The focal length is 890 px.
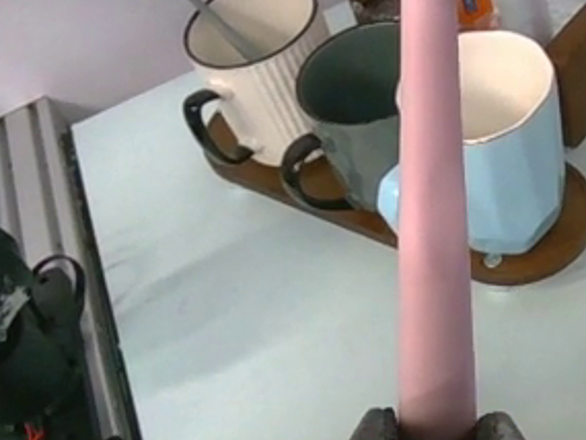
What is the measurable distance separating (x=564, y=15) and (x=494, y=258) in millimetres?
174

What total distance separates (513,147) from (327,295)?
0.189 metres

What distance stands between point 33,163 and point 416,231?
67.9 centimetres

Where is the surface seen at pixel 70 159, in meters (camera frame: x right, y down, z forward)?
(-0.178, -0.047, 0.777)

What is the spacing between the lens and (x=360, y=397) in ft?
1.721

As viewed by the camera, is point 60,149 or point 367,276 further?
point 60,149

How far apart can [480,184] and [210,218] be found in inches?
10.30

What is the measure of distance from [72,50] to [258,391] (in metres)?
0.392

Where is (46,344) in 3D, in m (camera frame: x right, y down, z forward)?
(-0.150, 0.079, 0.575)

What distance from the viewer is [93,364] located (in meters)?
0.605

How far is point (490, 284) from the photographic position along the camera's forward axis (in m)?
0.538

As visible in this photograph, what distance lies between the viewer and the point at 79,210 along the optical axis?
2.380 feet

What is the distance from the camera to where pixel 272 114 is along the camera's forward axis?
22.77 inches

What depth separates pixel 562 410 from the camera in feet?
1.537

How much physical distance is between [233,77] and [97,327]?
199 millimetres

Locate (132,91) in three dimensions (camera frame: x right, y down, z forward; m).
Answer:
(-0.139, -0.113, 0.848)

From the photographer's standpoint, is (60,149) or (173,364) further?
(60,149)

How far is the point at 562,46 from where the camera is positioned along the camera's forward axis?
54.5 cm

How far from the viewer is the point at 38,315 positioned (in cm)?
59.7

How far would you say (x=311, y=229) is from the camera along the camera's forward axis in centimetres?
62.4
